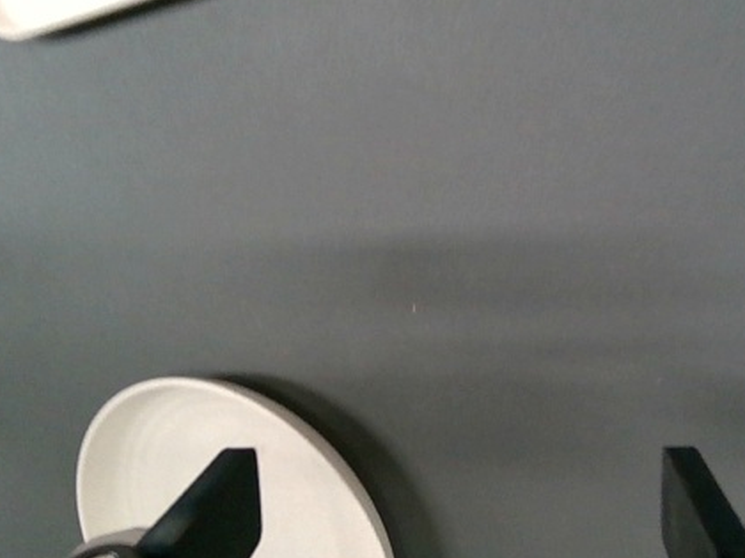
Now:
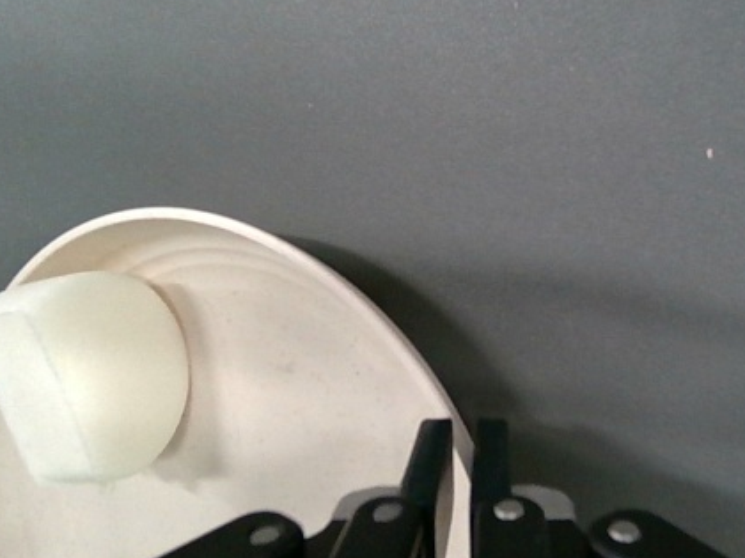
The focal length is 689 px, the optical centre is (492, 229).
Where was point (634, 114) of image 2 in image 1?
[370, 289]
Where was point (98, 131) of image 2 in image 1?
[97, 327]
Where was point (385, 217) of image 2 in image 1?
[265, 357]
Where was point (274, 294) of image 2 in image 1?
[213, 413]
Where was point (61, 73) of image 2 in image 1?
[67, 295]
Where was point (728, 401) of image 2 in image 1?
[454, 430]
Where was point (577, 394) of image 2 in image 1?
[384, 438]
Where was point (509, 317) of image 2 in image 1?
[341, 403]
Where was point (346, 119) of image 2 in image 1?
[231, 306]
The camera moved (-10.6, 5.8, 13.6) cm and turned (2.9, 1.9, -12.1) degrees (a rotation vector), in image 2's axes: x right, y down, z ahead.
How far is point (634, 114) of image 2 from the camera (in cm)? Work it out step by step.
In image 1: (370, 289)
Lens distortion: small
Without the rotation = (370, 289) rotated by (-2.9, -1.9, 12.1) degrees = (332, 295)
Disparity in x = 332 - 634 = -302 px
Pixels from centre = 332 - 492 = -160 px
Depth = (focal length · move right - pixels from centre · move ahead) / disparity = (689 · (-10.6) - (-160) · 13.6) / (-302) = (-7303.4 - (-2176)) / (-302) = -5127.4 / (-302) = 17.0 cm
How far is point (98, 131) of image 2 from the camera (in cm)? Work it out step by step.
In image 1: (97, 327)
Lens distortion: small
Without the rotation = (97, 327) rotated by (-2.9, -1.9, 12.1) degrees = (48, 275)
Disparity in y = 275 - 131 = 144 px
Pixels from centre = 275 - 229 = 46 px
Depth = (focal length · move down - pixels from centre · move ahead) / disparity = (689 · 5.8 - 46 · 13.6) / 144 = (3996.2 - 625.6) / 144 = 3370.6 / 144 = 23.4 cm
